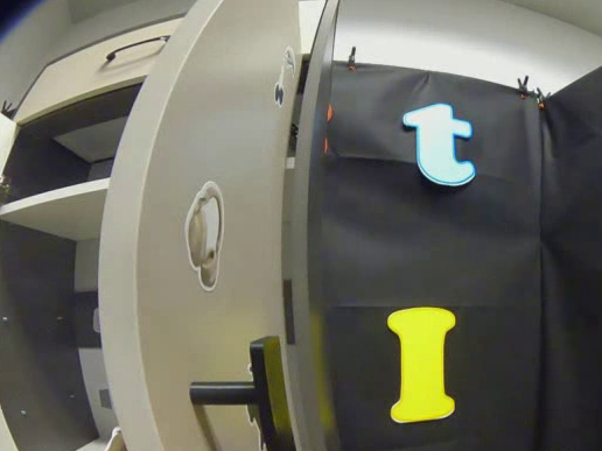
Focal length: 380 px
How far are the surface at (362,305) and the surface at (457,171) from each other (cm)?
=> 45.1 centimeters
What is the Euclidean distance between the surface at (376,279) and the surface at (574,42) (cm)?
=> 151.4 centimeters
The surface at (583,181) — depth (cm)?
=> 69.7 centimeters
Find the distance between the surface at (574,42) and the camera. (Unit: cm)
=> 117.4 centimeters
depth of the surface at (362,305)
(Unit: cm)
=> 80.0 centimeters
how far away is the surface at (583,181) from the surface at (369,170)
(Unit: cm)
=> 52.3 centimeters
